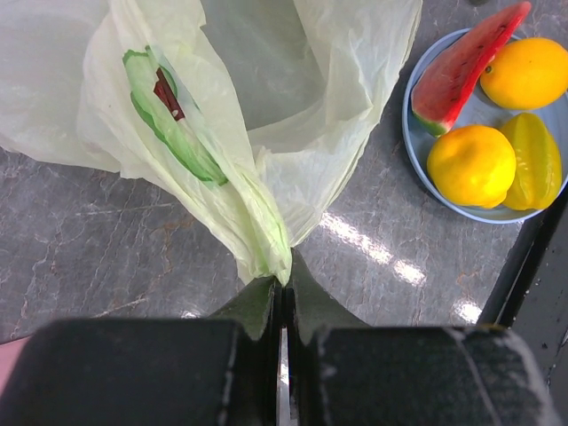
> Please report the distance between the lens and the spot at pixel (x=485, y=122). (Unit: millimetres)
about 366mm
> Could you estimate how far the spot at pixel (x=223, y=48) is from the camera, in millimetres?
about 322mm
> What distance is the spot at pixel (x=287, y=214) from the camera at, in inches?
about 7.5in
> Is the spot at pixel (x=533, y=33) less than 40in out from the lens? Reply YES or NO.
YES
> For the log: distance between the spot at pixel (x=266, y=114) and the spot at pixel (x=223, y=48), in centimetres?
about 7.3cm
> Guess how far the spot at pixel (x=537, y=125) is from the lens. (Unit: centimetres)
about 33.3cm
